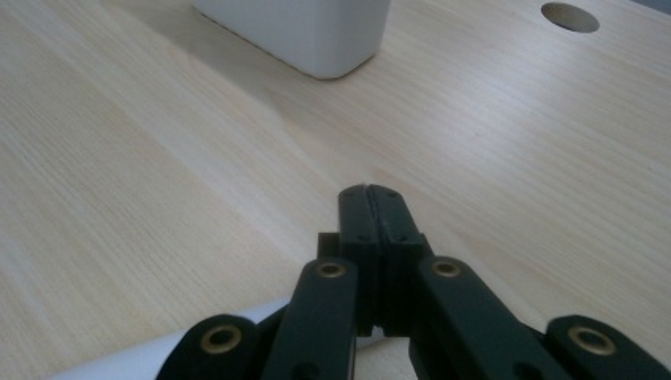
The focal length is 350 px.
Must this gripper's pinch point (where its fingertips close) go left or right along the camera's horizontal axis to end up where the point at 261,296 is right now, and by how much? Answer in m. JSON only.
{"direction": "left", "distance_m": 0.039}

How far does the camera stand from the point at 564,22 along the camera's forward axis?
12.57 inches

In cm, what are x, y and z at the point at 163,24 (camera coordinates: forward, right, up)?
(24.3, -12.2, 11.7)

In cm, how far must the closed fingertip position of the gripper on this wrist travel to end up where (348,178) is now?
6.9

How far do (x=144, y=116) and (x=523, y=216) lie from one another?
0.211 metres

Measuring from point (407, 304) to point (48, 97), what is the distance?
229 mm

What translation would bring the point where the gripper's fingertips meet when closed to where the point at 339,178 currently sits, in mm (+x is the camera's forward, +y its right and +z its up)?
(67, -6, 13)

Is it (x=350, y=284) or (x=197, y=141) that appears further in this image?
(x=197, y=141)

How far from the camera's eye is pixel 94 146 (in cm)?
17.8

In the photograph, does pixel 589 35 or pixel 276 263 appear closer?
pixel 276 263

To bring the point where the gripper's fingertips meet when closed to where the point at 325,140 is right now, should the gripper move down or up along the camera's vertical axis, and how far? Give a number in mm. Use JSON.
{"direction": "up", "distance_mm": 34}

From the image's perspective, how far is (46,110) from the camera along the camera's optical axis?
0.189 metres

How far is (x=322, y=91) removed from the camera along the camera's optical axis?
21.6cm

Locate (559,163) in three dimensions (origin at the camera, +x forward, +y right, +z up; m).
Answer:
(0.199, 0.130, 0.015)

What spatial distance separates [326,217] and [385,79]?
0.113 meters

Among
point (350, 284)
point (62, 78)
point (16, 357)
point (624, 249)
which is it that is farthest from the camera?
point (62, 78)

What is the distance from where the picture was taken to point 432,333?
0.067m

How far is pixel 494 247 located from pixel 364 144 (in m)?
0.085

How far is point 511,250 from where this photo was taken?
0.164 meters

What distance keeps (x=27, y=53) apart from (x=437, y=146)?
10.20 inches

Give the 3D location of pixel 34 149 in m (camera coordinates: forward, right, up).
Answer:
(0.174, -0.153, 0.020)

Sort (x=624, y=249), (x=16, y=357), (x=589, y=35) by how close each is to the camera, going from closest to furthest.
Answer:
(x=16, y=357)
(x=624, y=249)
(x=589, y=35)

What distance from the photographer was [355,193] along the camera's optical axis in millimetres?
107

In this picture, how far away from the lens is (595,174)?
0.196 metres

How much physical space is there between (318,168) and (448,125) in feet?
0.284

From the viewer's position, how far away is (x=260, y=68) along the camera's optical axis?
0.224 metres

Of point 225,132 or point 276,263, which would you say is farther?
point 225,132
